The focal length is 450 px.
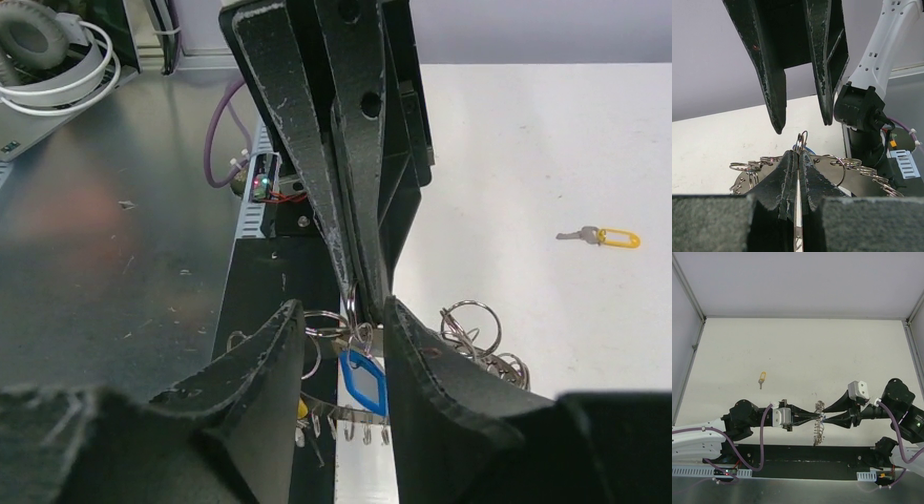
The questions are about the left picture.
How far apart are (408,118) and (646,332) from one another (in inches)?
15.51

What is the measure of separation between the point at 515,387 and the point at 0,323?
572 millimetres

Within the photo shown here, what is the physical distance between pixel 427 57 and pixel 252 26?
0.711 m

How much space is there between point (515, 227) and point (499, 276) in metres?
0.074

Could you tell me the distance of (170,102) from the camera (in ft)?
2.288

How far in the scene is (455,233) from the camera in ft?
1.728

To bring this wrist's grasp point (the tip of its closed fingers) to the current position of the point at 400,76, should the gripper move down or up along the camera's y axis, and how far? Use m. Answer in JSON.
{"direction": "up", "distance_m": 0.094}

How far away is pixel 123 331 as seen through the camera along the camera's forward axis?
0.477 meters

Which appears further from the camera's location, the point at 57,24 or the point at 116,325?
the point at 57,24

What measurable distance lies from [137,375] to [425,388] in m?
0.437

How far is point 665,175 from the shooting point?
56.1 cm

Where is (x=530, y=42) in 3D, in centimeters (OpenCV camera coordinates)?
(33.4, -35.9, 76.6)

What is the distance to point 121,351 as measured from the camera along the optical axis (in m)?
0.464

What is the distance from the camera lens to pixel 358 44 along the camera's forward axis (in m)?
0.155

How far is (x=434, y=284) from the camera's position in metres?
0.487

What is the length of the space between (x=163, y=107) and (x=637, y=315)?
2.229 ft

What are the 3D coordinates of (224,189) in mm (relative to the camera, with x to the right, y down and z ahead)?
(-142, -80, 587)

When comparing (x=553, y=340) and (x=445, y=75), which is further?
(x=445, y=75)

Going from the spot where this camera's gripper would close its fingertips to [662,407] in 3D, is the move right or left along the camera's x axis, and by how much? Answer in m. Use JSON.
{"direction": "right", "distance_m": 0.021}

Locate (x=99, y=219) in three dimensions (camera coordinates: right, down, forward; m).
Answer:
(-0.294, -0.041, 0.569)

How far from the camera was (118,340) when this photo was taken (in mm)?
470

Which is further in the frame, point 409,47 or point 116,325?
point 116,325

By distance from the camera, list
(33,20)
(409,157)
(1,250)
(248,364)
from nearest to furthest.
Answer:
(248,364) → (409,157) → (1,250) → (33,20)

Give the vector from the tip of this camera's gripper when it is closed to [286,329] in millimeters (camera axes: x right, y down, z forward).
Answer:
(-15, 0, -36)

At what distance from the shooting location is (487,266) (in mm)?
497

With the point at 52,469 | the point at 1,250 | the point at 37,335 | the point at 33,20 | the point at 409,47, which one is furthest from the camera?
the point at 33,20

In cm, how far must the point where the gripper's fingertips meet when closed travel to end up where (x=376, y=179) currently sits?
5.2
